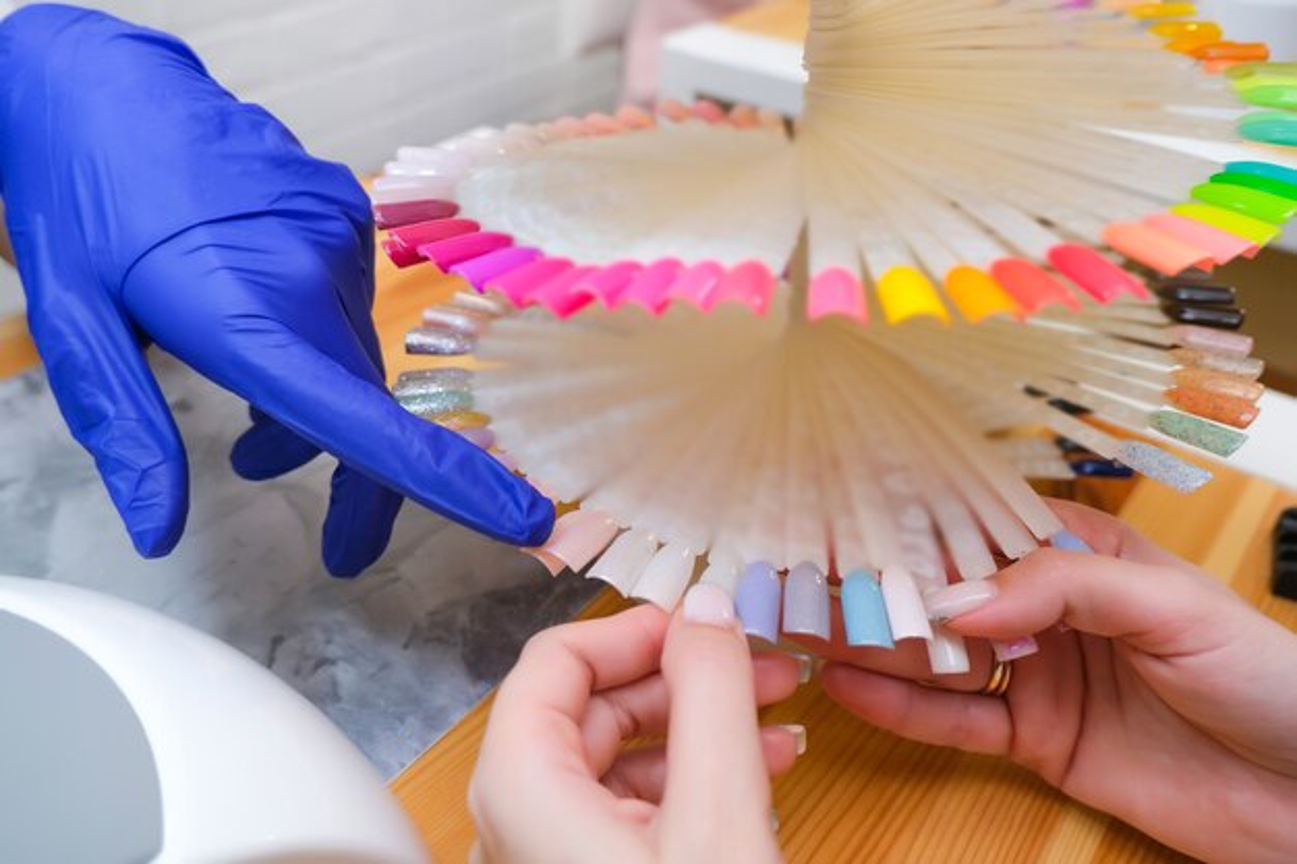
the blue nail tip sample located at x=865, y=612 z-depth - 16in
the pink nail tip sample located at x=1204, y=237 z-depth - 16in
the orange nail tip sample located at x=1157, y=247 z-depth - 16in
the green nail tip sample located at x=1198, y=432 z-depth - 18in
the yellow nail tip sample located at x=978, y=295 z-depth - 15in
